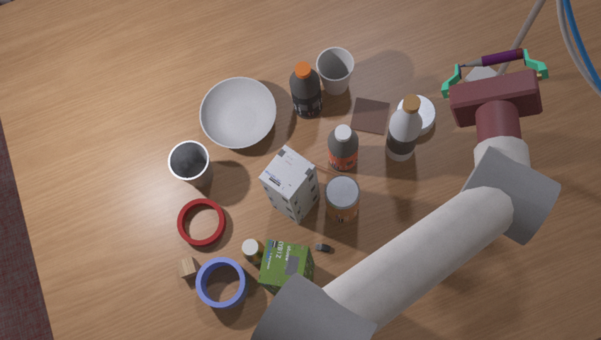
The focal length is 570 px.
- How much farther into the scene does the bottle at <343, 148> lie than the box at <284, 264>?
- 5.6 in
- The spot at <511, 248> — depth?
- 44.1 in
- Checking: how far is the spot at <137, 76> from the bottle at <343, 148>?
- 20.7 in
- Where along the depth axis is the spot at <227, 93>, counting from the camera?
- 48.9 in
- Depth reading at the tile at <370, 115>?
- 48.0 in
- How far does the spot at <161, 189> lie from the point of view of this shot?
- 47.6 in
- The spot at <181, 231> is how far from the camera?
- 45.4 in
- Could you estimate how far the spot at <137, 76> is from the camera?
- 50.9 in
